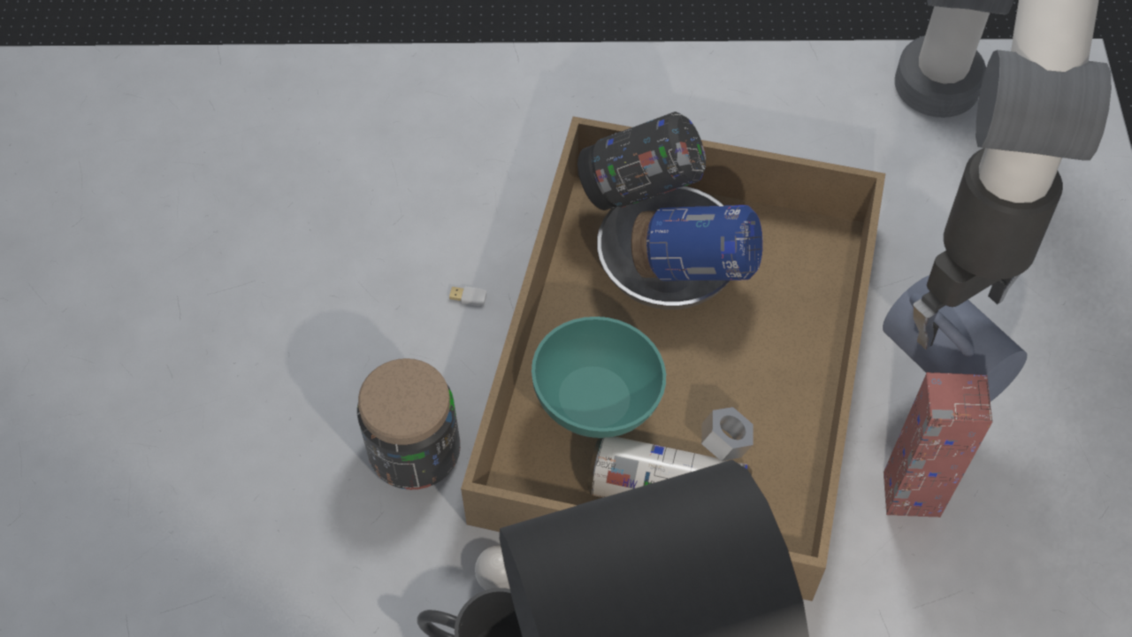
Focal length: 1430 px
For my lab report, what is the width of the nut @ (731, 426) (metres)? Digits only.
0.043
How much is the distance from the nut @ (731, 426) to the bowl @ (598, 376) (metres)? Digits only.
0.128
